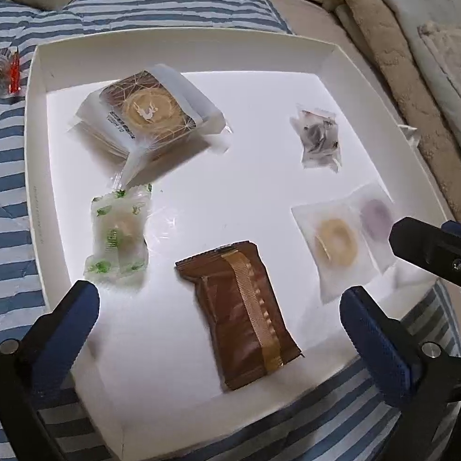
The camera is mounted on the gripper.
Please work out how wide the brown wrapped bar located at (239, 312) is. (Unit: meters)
approximately 0.043 meters
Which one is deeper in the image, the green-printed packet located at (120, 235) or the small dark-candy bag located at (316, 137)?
the small dark-candy bag
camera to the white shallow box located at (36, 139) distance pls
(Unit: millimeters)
approximately 152 millimeters
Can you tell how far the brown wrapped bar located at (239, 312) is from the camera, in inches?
approximately 6.3 inches
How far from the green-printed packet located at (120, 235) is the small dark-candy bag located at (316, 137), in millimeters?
approximately 182 millimeters
